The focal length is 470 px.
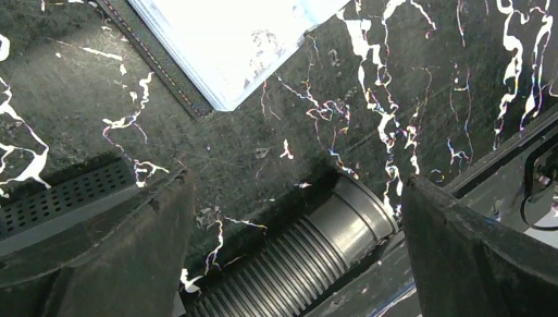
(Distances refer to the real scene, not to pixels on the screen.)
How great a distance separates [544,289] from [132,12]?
0.648 ft

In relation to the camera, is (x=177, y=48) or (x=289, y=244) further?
(x=289, y=244)

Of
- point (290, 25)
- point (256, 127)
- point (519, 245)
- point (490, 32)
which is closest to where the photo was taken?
point (519, 245)

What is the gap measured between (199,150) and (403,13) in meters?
0.157

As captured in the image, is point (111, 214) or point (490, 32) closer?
point (111, 214)

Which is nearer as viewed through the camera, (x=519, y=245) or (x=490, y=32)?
(x=519, y=245)

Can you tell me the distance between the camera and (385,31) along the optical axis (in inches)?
11.64

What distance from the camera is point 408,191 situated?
13.9 centimetres

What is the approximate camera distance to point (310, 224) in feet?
1.005

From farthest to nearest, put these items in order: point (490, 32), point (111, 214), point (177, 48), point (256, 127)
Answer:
point (490, 32)
point (256, 127)
point (177, 48)
point (111, 214)

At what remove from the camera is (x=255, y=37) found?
23.4cm

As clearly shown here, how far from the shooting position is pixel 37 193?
23.2 centimetres

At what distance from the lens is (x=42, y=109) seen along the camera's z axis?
214 millimetres

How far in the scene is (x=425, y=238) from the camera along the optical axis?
4.76 inches

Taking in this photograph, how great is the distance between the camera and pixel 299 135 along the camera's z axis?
30.1 cm

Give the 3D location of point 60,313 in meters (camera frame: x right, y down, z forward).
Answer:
(-0.032, 0.023, 0.073)

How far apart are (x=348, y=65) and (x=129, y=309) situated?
0.226 metres

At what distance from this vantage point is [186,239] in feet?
0.486

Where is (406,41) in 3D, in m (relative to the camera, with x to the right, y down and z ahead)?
(0.087, -0.079, 0.311)

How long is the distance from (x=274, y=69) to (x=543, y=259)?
0.188m

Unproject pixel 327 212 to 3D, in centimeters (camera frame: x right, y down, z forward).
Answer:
(3.2, 3.5, 30.8)

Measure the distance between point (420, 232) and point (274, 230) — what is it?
0.211m

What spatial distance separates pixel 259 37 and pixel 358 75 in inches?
3.62
